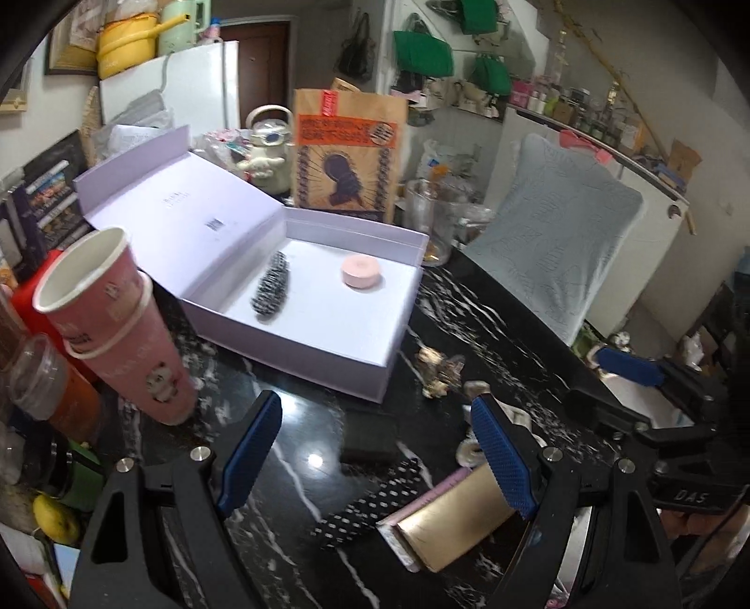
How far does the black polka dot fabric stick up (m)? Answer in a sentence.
The black polka dot fabric rises 0.027 metres from the tabletop.

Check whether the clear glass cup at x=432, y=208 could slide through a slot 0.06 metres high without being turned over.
no

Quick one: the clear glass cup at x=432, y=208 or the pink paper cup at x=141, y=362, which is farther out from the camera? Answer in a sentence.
In terms of distance to the camera, between the pink paper cup at x=141, y=362 and the clear glass cup at x=432, y=208 the larger belongs to the clear glass cup.

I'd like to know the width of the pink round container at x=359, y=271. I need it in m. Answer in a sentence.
The estimated width of the pink round container at x=359, y=271 is 0.047 metres.

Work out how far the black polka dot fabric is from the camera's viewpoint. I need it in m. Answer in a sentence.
Measured from the camera, the black polka dot fabric is 0.192 metres away.

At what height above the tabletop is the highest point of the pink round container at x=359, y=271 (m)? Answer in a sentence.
The top of the pink round container at x=359, y=271 is 0.026 metres above the tabletop.

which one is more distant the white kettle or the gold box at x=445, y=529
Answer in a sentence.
For the white kettle versus the gold box at x=445, y=529, the deeper object is the white kettle.

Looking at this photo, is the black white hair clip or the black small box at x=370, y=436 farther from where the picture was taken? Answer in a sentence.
From the camera's viewpoint, the farther of the black white hair clip and the black small box at x=370, y=436 is the black white hair clip.

